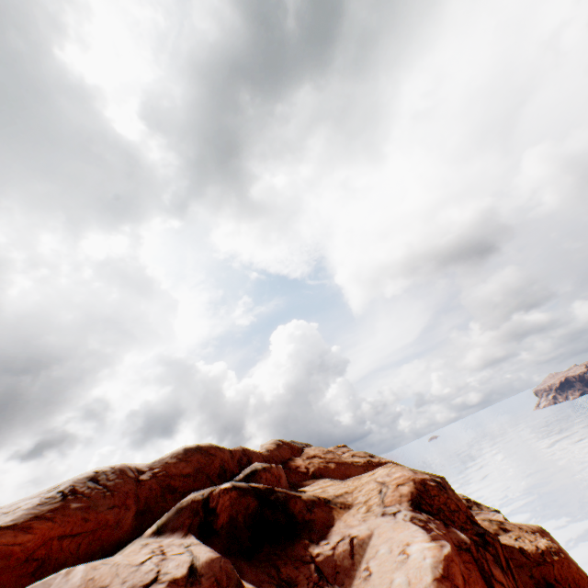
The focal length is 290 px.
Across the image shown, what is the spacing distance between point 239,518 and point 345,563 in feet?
21.7

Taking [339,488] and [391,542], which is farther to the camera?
[339,488]

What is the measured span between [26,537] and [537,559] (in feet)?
107

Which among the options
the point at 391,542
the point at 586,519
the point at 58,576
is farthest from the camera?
the point at 586,519

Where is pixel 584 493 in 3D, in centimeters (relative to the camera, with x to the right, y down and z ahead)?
(6417, 4409, 6488)

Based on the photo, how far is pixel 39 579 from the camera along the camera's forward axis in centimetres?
1569

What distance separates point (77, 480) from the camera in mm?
20062

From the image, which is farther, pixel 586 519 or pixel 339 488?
pixel 586 519

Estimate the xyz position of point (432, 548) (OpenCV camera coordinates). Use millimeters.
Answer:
(6584, 12141, 14000)

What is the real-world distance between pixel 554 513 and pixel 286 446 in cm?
6956

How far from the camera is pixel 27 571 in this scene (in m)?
15.5

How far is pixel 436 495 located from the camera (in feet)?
64.6

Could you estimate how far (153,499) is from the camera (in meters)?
20.8

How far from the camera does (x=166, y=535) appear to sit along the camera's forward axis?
55.1 feet

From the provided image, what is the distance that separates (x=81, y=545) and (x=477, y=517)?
31814 millimetres

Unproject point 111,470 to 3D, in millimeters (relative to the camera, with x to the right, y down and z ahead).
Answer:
(-13598, 13187, 21922)

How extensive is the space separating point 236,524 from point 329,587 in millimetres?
6474

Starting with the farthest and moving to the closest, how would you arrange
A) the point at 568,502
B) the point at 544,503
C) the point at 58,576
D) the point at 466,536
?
the point at 544,503 > the point at 568,502 > the point at 466,536 > the point at 58,576

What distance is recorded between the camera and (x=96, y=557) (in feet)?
57.4

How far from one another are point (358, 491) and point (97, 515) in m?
17.8

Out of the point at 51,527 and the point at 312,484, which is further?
the point at 312,484

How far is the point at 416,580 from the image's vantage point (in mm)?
12875

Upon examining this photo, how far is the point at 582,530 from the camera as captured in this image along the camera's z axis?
5281 cm
